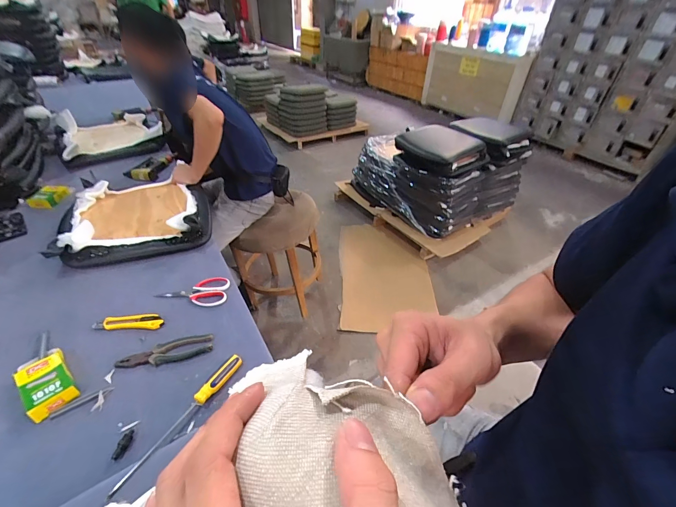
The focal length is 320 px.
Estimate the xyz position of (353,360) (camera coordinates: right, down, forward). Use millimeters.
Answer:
(72, 510, 1528)

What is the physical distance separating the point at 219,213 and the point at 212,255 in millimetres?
382

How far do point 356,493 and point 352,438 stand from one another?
2.2 cm

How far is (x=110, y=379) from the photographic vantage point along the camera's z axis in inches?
26.51

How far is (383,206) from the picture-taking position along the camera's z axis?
246.8cm

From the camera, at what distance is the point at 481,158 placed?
2.24 m

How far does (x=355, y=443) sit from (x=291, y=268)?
140.4 centimetres

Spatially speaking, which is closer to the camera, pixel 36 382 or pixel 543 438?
pixel 543 438

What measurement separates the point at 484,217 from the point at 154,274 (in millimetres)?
2374

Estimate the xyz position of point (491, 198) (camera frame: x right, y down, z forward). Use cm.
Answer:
(120.1, -43.4, 250.9)

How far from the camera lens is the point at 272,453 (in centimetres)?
13.3

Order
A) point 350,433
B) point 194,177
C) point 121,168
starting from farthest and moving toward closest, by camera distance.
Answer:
point 121,168 → point 194,177 → point 350,433

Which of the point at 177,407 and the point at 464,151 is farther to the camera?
the point at 464,151

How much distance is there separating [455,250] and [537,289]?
1.92 meters

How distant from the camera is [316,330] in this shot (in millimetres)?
1625

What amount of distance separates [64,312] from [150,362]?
31.1cm

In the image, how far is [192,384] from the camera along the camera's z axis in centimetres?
66.5

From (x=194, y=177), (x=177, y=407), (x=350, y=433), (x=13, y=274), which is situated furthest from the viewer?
(x=194, y=177)

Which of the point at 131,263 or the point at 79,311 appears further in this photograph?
the point at 131,263

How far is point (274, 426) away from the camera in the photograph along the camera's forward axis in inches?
5.58

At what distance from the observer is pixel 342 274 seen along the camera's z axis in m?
2.01

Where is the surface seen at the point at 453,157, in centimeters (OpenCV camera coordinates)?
(74.5, -61.8, 206.6)

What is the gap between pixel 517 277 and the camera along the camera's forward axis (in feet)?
7.17
